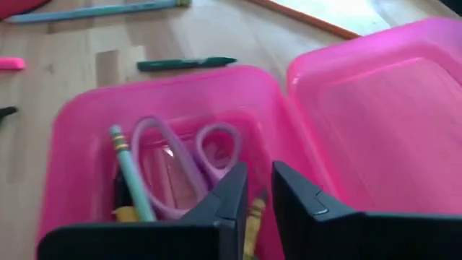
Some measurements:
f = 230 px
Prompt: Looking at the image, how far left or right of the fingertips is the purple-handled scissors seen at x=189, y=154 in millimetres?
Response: 41 mm left.

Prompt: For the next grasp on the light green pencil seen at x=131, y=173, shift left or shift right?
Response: Left.

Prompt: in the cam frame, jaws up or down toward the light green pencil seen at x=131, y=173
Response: Down.

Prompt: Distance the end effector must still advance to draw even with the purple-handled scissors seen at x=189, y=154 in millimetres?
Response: 47 mm.

